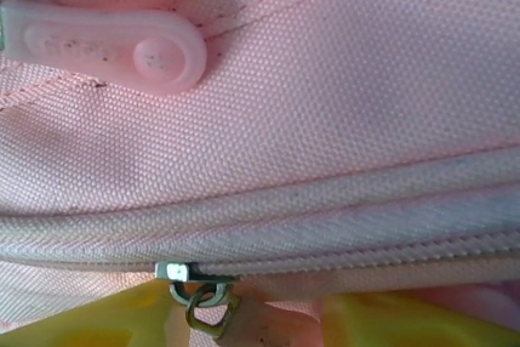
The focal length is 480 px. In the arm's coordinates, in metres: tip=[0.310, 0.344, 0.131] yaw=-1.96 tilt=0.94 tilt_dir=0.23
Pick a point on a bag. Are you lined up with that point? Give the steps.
Bag: pixel (406, 117)
Where the gripper would land if it went straight down: (254, 298)
Offset right in the image ≈ 0.040 m
Offset up in the image ≈ 0.026 m
Image right, in the arm's axes = (cos(yaw), sin(yaw)) = (cos(-1.96), sin(-1.96)) = (-0.379, -0.925)
Image up, in the arm's axes = (-sin(yaw), cos(yaw)) = (0.925, -0.379)
Move = offset right * image right + offset up * image up = 0.040 * (-0.379, -0.925) + 0.026 * (0.925, -0.379) = (0.009, -0.047) m
Target = tip + move = (0.310, 0.344) + (0.009, -0.047) = (0.319, 0.297) m
Length of the move = sqrt(0.009^2 + (-0.047)^2) = 0.048 m
Lined up (within 0.02 m)? 0.048 >= 0.02, so no
